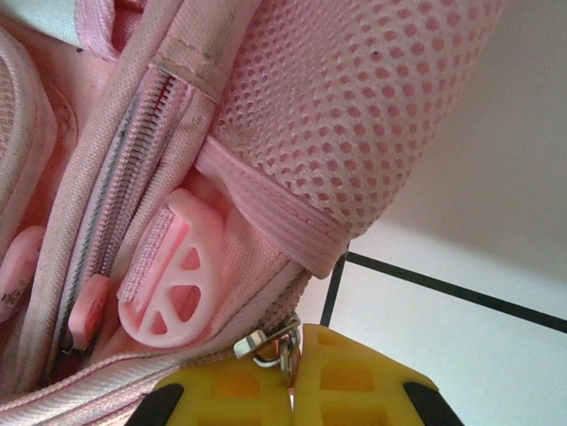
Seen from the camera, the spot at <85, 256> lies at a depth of 0.077 m.
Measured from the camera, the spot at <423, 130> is 0.067 m away.
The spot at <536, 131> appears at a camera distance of 0.107 m.
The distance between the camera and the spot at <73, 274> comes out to 0.078 m.
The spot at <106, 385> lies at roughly 0.072 m from the camera.
